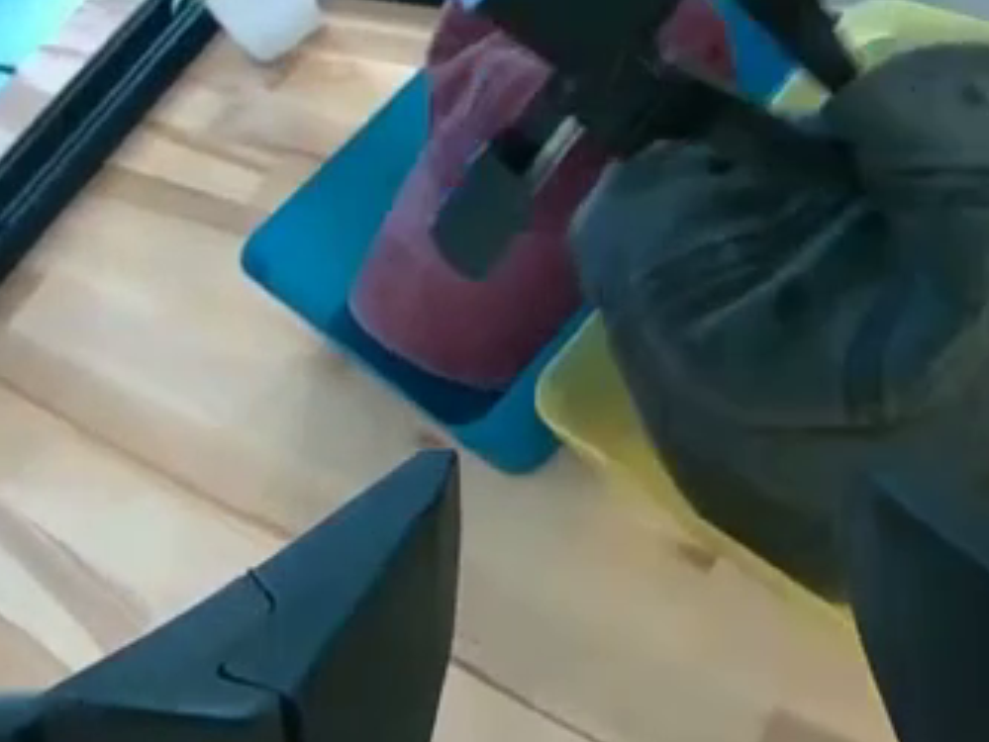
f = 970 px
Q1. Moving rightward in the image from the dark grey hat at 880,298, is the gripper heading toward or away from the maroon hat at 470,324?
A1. away from

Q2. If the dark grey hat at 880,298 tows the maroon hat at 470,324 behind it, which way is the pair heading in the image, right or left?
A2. right

